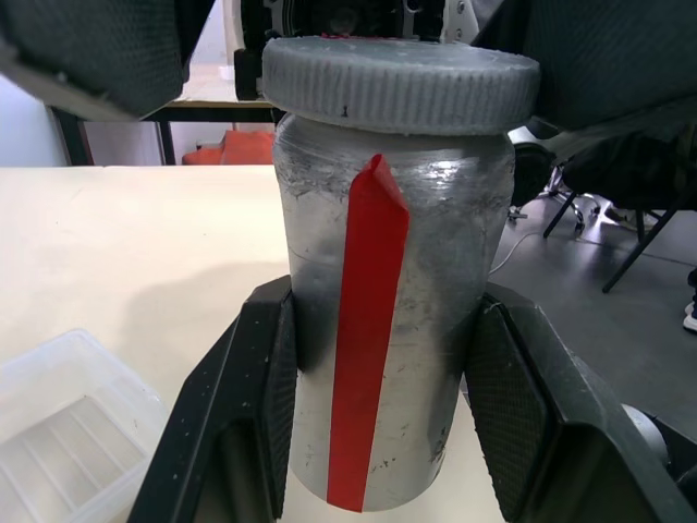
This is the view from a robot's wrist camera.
Prompt: How far away from the viewer does the lid at 402,81 sit (inches)? Roughly is fine.
Response: Estimated at 2 inches.

Prompt: How far into the scene is the point at 530,106, counting from the camera (inches)? Roughly is fine.
Response: Its depth is about 3 inches.

Prompt: I need to know which is nearer the camera, the point at 365,347 or the point at 74,442.
Response: The point at 365,347 is closest.

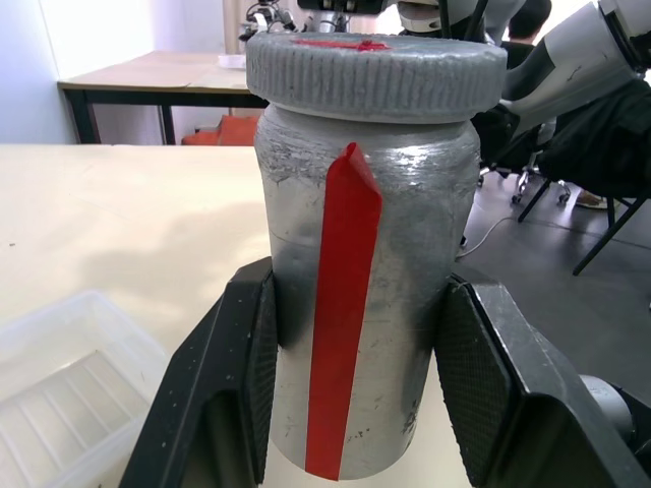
Prompt: How far away from the viewer does the point at 617,45 sit (inches)? Roughly is fine.
Response: Estimated at 12 inches.

Prompt: How far into the scene is the point at 600,50, counting from the camera (inches)? Roughly is fine.
Response: Its depth is about 12 inches.

Prompt: I need to know which is nearer the camera, the point at 128,413 or the point at 328,423.
Response: The point at 328,423 is closest.

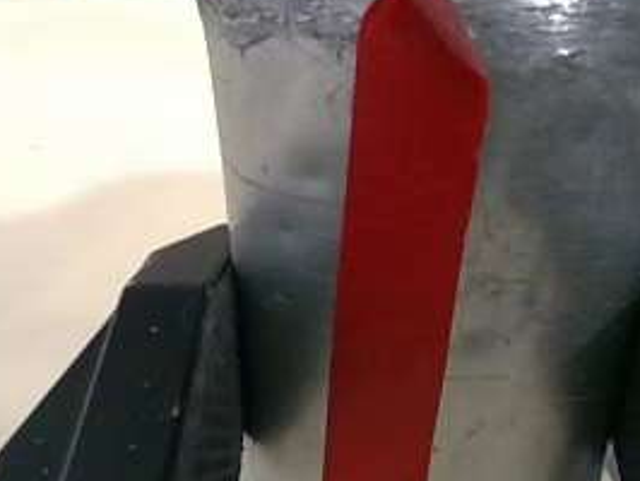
Prompt: How far away from the viewer does the point at 424,284 sit (inches)? Roughly is fine.
Response: Estimated at 3 inches.

Prompt: How far into the scene is the point at 381,453, counting from the camera (inches)? Roughly is fine.
Response: Its depth is about 3 inches.

